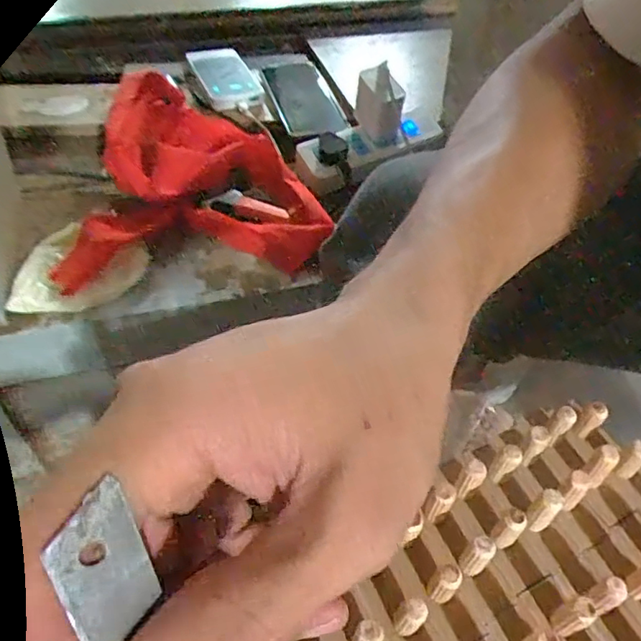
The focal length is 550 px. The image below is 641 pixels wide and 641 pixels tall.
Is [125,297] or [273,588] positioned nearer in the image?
[273,588]

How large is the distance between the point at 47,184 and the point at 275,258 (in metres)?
0.260

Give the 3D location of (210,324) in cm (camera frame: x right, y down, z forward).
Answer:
(-10.3, 0.4, 51.4)

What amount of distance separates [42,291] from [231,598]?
42.0cm

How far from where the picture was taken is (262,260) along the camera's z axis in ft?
1.729

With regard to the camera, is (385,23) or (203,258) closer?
(203,258)

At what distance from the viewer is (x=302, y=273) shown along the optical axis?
0.523 m

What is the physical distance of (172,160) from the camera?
558 mm

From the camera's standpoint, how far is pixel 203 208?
53.9 centimetres

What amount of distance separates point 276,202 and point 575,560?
0.469 m

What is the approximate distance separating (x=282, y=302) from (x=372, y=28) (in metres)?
0.726

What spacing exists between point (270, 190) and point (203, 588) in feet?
1.688

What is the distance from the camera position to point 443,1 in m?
1.075

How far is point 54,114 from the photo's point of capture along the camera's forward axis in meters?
0.658

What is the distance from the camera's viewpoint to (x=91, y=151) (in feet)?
2.212

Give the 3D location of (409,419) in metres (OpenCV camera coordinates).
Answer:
(0.022, 0.024, 0.136)

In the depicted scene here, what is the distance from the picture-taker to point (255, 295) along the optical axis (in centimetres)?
51.7

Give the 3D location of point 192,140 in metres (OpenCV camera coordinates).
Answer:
(-0.138, -0.195, 0.596)

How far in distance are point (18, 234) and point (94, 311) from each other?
0.187 meters

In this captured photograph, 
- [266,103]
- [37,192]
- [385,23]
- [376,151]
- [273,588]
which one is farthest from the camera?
[385,23]

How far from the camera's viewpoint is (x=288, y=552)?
0.116 meters

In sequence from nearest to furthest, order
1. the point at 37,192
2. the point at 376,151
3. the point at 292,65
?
1. the point at 37,192
2. the point at 376,151
3. the point at 292,65
